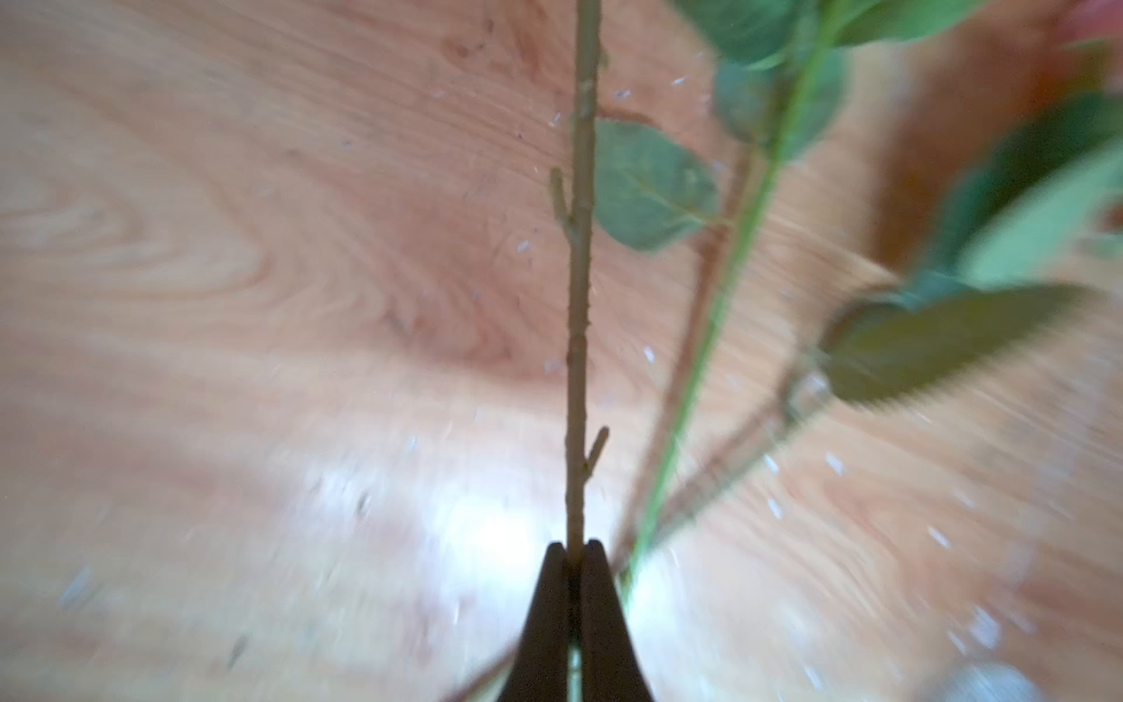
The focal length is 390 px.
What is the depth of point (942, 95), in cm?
13.3
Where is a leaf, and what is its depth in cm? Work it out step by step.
Pixel: (657, 191)
Edges: (594, 184), (715, 187)
Apparent size = sqrt((715 - 594)^2 + (187 - 184)^2) = 121 px
True size: about 4.0 cm
Depth = focal length * true size / apparent size = 390 * 4.0 / 121 = 12.9 cm
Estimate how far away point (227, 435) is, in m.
0.119
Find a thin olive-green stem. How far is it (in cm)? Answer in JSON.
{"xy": [750, 217], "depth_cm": 13.0}
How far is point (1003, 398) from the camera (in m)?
0.157
